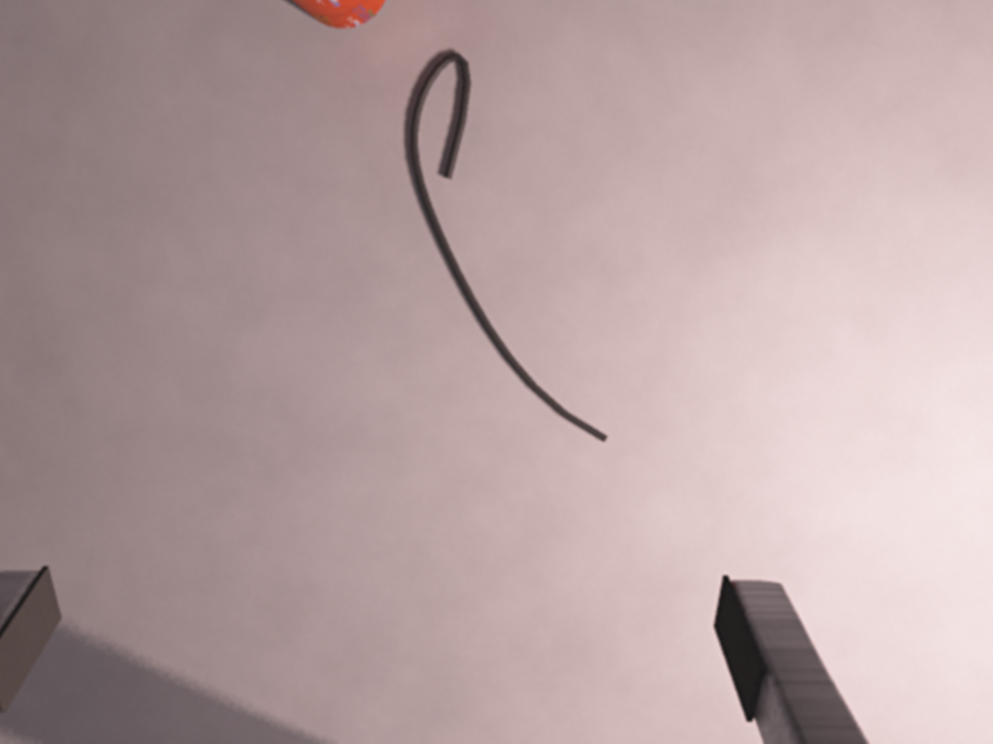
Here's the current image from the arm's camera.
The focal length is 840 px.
Question: The spot at (640, 629) is on the left or the right of the end effector?
Answer: Right

Question: is the gripper right of the spot at (572, 452)
True or false?
Answer: False

Question: Along the gripper's pointing direction, how far is the fingertip plane from the spot at (880, 375), in mm?
Answer: ~334 millimetres

Question: How much distance separates the camera from the spot at (572, 452), in mm?
Answer: ~496 millimetres

Question: Should the end effector go left or right so it's aligned with the spot at (880, 375)?
Answer: Right

Question: What's the along-axis gap between the gripper tips and the spot at (640, 629), in mm?
Answer: ~298 millimetres

Question: Teleop check: in the wrist view, should I jog up or down to line up with the spot at (640, 629), and how far, in mm?
Answer: Down: 305 millimetres

